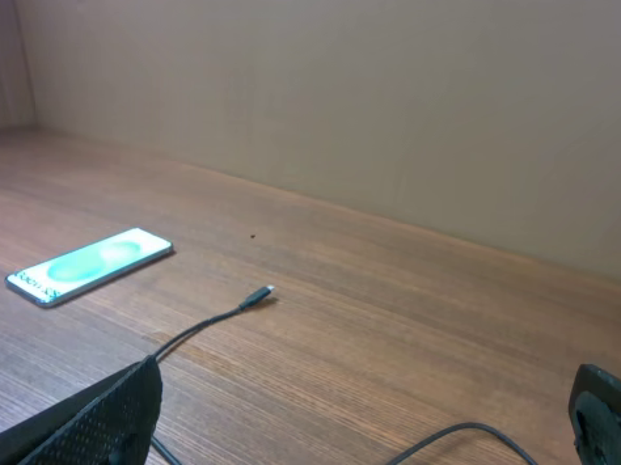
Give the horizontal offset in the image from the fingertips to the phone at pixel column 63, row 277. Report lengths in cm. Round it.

About 30 centimetres to the left, I think.

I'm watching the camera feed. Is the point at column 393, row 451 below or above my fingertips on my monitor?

The point at column 393, row 451 appears below the fingertips in the picture.

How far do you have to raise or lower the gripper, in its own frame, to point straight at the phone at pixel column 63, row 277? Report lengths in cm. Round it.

The gripper should go 15 centimetres down.

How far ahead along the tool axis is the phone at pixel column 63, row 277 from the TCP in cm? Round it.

Approx. 28 centimetres.

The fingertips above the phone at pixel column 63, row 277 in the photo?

No.

